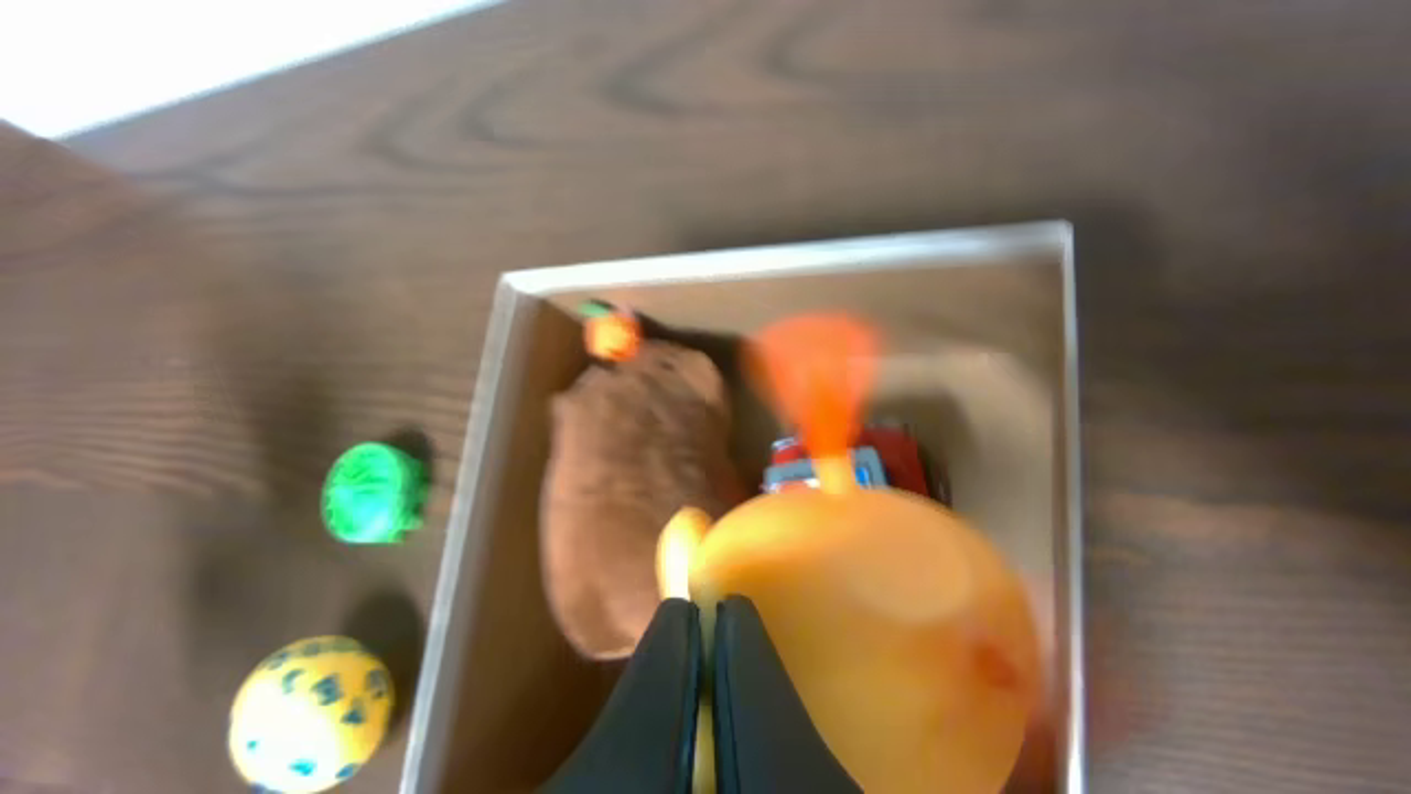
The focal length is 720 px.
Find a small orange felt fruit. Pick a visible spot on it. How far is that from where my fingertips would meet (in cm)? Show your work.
Where the fingertips would meet: at (697, 657), depth ≈ 9.5 cm
Small orange felt fruit: at (609, 323), depth ≈ 26.3 cm
Ahead = object depth − fingertip depth = 26.3 − 9.5 = 16.8 cm
Right of the fingertips ≈ -3.3 cm
Down from the fingertips ≈ -6.1 cm
Straight-line distance = √(ahead² + right² + down²) = √(16.8² + (-3.3)² + (-6.1)²) = 18.2 cm
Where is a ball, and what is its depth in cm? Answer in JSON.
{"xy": [311, 709], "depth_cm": 30.4}
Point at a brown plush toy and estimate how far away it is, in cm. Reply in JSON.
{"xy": [640, 462], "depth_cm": 23.1}
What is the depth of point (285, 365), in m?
0.464
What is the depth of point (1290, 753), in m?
0.214
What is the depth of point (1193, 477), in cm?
24.2
